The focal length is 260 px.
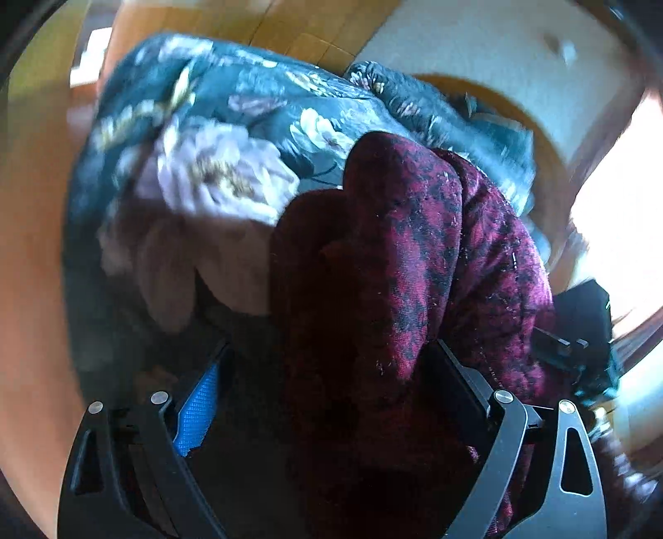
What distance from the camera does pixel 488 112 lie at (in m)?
1.078

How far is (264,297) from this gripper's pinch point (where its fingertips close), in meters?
0.071

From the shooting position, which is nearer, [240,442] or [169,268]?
[240,442]

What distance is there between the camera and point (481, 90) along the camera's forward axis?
1.209 m

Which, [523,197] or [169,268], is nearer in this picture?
[169,268]

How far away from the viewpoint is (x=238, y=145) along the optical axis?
0.262m

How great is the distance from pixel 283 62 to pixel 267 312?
38.77 inches

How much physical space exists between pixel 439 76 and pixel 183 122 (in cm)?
205.9

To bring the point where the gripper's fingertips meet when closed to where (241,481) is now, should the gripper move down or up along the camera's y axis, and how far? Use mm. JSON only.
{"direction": "down", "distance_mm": 76}

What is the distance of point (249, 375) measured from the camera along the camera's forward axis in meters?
0.142

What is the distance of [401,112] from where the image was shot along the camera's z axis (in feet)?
3.171

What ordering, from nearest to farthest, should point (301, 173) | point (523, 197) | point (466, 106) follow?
point (301, 173)
point (523, 197)
point (466, 106)

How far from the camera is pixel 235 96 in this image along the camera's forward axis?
33.6cm

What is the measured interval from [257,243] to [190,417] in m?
0.156

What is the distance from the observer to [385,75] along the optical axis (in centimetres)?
105.7

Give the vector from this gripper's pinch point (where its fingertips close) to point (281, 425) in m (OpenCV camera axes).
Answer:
(-0.030, 0.054, 0.002)

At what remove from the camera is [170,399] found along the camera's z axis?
6.4cm

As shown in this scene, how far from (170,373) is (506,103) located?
2.045 metres

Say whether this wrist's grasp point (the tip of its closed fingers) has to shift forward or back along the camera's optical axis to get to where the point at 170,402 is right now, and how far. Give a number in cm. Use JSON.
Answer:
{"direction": "back", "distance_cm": 6.8}

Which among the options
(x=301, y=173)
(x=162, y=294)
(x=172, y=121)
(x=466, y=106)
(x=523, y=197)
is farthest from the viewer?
(x=466, y=106)

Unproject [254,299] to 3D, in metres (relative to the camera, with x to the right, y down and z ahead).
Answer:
(-0.054, 0.015, 0.174)

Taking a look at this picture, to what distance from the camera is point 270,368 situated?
151 millimetres

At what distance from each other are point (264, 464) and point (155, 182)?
0.229 metres

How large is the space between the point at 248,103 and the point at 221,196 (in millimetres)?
241

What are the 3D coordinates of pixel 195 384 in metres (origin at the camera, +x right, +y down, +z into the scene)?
(-0.048, 0.038, 0.076)

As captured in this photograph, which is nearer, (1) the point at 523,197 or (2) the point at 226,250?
(2) the point at 226,250

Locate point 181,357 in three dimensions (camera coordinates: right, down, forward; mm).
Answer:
(-89, 48, 128)
